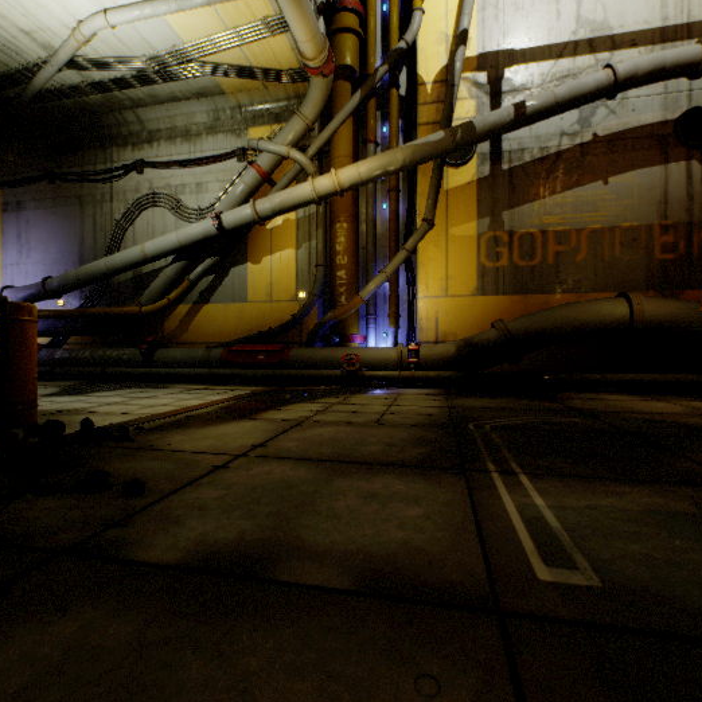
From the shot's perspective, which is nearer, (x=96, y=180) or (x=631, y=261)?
(x=631, y=261)

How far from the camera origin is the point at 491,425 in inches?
169

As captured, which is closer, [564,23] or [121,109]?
[564,23]

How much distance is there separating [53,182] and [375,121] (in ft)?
30.9

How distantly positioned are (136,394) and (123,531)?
584cm

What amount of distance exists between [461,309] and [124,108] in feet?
33.6

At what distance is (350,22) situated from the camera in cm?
1025

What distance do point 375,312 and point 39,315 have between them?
883 cm

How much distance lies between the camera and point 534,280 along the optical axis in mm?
9702

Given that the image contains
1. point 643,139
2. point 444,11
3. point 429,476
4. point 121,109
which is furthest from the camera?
point 121,109

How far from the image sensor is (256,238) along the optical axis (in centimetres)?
1092

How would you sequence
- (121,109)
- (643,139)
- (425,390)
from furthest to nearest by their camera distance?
1. (121,109)
2. (643,139)
3. (425,390)

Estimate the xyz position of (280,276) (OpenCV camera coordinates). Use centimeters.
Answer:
(-182, -190, 1081)

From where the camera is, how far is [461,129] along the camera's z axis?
879 centimetres

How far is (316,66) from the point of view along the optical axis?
883 cm

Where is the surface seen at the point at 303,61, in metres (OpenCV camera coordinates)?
(-0.99, -5.87, 8.65)

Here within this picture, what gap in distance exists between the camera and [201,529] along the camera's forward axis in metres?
1.76

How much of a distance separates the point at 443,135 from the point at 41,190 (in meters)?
11.5

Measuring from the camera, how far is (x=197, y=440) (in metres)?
3.47

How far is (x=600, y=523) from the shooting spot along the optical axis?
75.0 inches

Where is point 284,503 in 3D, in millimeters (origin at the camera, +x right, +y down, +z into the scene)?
(-327, 736, 2068)

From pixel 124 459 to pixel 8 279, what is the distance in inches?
525

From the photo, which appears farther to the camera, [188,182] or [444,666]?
[188,182]
